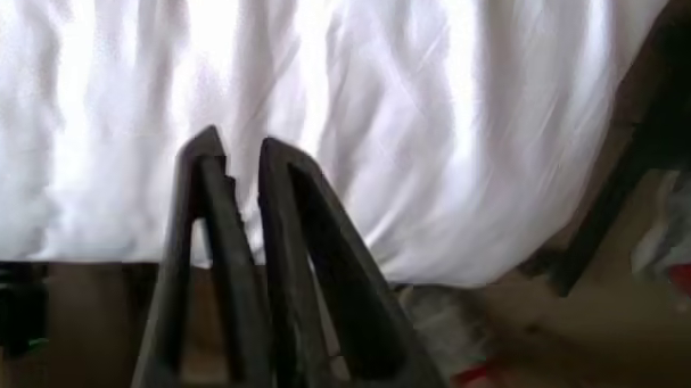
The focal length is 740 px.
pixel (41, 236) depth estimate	47.2 cm
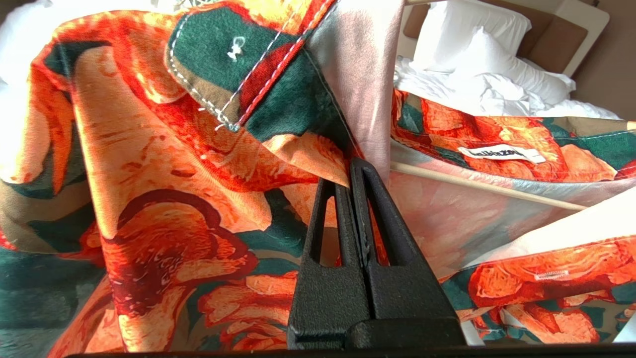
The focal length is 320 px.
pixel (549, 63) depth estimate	214.8 cm
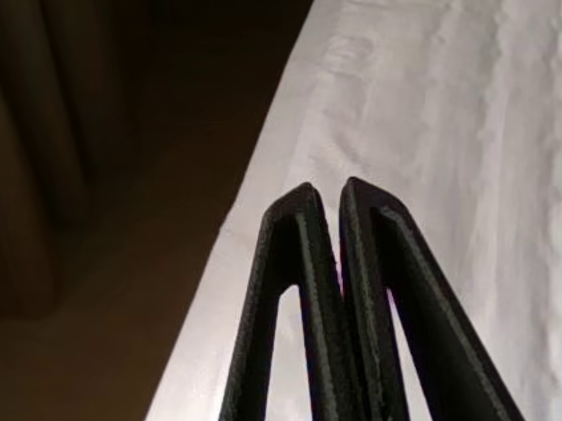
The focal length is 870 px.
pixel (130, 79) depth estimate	179.2 cm
